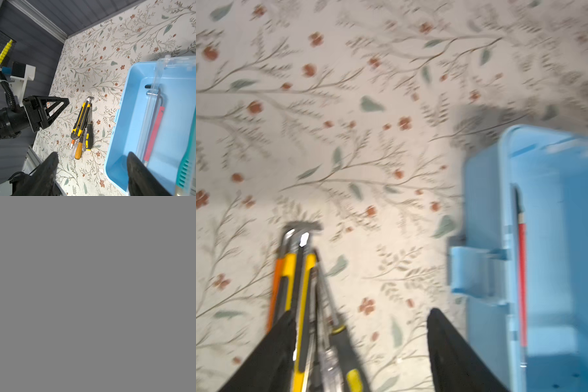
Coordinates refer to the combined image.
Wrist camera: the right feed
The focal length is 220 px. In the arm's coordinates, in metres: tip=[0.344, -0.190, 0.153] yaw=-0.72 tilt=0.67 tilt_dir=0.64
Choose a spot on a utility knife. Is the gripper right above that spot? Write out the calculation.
Utility knife: pixel (301, 289)
Where the gripper would land: (337, 274)
Error right in the picture ≈ -0.035 m
Error up in the picture ≈ -0.010 m
Picture right, in the arm's axes = (cos(yaw), sin(yaw)) = (cos(-0.72), sin(-0.72)) = (0.752, -0.659)
Picture up, in the arm's axes = (-sin(yaw), cos(yaw)) = (0.659, 0.752)
Move = error right · picture right + error up · picture up = -0.035 · (0.752, -0.659) + (-0.010) · (0.659, 0.752) = (-0.033, 0.016) m
New position = tip + move = (0.344, -0.190) + (-0.033, 0.016) = (0.311, -0.174) m
Distance to move = √((-0.033)² + 0.016²) = 0.037 m
Lined up (within 0.02 m)? 0.037 ≥ 0.02, so no
